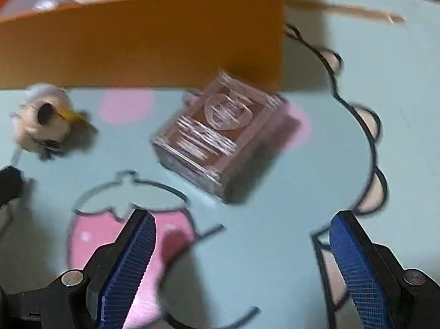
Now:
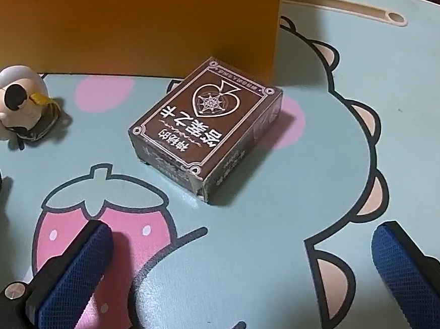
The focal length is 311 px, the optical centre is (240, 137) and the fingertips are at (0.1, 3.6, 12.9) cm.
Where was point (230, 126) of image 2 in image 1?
[241, 134]
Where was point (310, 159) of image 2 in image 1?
[315, 161]
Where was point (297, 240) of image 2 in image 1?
[303, 234]
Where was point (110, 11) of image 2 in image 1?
[128, 35]
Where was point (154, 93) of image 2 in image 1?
[172, 105]
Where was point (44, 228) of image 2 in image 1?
[76, 231]
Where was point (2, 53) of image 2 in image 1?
[25, 70]
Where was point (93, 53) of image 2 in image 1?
[114, 69]
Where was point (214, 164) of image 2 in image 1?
[229, 168]
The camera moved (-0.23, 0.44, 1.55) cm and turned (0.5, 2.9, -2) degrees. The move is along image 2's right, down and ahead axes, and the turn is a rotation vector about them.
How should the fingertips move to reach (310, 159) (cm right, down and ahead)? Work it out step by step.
Same point in image 1: (315, 161)
Lens distortion: small
Corrected for the turn = (315, 161) rotated by (-0.5, -2.9, 2) degrees = (298, 166)
Shift in x = 298 - 310 = -12 px
Pixels from centre = 298 - 240 = 58 px
Depth = (focal length * move right - pixels from centre * move ahead) / shift = (311 * (-0.23) - 58 * 1.55) / (-12) = (-71.53 - 89.9) / (-12) = -161.43 / (-12) = 13.5 cm
Right of the camera = (x - centre x) * depth / focal length = (310 - 240) * 13.5 / 311 = 3.0 cm
Down from the camera = (y - centre y) * depth / focal length = (159 - 137) * 13.5 / 311 = 1.0 cm
From the fingertips = (right, down, depth) - fingertips = (3.0, 1.0, 13.5) - (0.1, 3.6, 12.9) = (2.9, -2.6, 0.6) cm
Is that point where the fingertips would close? no
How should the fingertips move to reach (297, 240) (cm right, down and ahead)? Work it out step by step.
Same point in image 1: (303, 234)
Lens distortion: too large to triangulate
Depth ≈ 11.3 cm
Right of the camera ≈ 2.2 cm
Down from the camera ≈ 4.0 cm
From the fingertips = (right, down, depth) - fingertips = (2.2, 4.0, 11.3) - (0.1, 3.6, 12.9) = (2.1, 0.4, -1.6) cm
Is that point where the fingertips would close? maybe
